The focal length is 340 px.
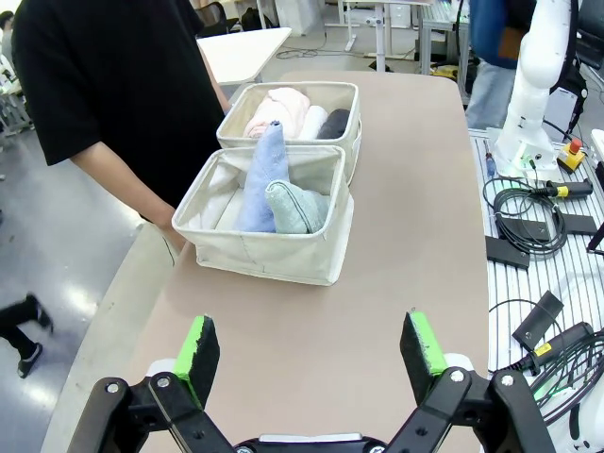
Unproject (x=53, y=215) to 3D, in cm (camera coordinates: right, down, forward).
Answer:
(-204.4, -12.1, 230.9)

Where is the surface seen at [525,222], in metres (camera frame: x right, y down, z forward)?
(0.578, -0.021, 0.748)

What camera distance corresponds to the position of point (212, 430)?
7.7 cm

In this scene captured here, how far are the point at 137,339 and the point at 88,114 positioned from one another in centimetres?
133.5

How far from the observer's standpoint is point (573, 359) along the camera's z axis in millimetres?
513

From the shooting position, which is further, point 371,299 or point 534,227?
point 534,227

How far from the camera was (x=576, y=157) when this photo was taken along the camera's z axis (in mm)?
797

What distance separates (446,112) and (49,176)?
342.7 centimetres

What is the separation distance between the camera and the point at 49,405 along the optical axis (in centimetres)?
133.2

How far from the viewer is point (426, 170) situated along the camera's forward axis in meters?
0.73

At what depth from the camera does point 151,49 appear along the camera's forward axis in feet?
1.91

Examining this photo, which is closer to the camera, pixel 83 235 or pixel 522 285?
pixel 522 285

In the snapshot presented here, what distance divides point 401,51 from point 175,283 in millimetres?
3351

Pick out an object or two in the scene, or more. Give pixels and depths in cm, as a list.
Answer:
- white roll (313,121): 75.0 cm
- dark grey roll (335,123): 74.8 cm

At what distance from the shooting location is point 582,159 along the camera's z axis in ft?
2.63

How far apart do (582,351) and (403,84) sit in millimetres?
895

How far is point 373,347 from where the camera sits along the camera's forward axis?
506mm

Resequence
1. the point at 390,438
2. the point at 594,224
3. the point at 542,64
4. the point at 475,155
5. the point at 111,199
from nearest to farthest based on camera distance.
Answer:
1. the point at 390,438
2. the point at 542,64
3. the point at 594,224
4. the point at 475,155
5. the point at 111,199
